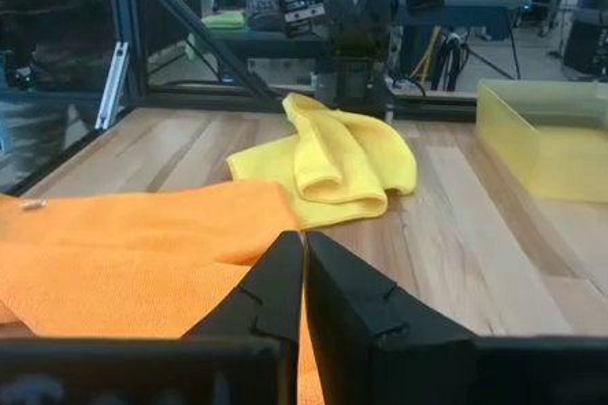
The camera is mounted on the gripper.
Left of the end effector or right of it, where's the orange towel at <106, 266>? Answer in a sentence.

To line up with the orange towel at <106, 266>, the gripper must shift left.

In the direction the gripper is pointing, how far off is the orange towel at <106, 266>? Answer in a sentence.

The gripper's remaining advance to be level with the orange towel at <106, 266> is 184 mm.

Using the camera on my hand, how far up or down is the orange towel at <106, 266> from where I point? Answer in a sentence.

To bring the jaws onto the orange towel at <106, 266> vertically in the wrist view, the gripper should travel 124 mm down.

